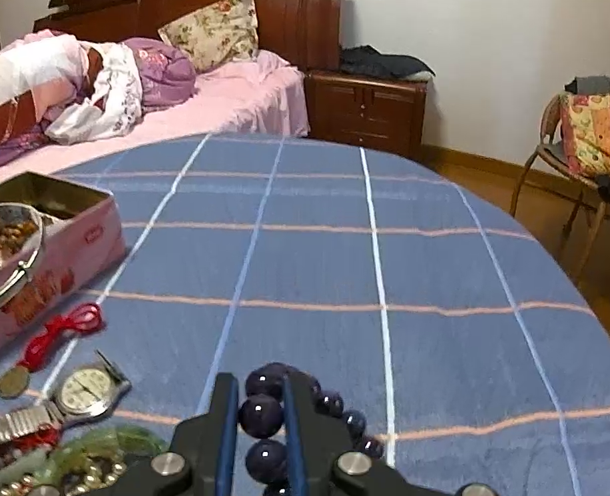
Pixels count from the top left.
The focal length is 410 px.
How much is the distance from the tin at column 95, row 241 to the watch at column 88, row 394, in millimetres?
122 millimetres
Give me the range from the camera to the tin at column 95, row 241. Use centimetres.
26.1 centimetres
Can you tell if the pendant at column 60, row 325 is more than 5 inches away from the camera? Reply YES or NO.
YES
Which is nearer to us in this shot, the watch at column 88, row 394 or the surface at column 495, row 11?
The watch at column 88, row 394
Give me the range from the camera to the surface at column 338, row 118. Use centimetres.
174.8 centimetres
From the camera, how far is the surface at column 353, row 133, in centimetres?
176.7 centimetres
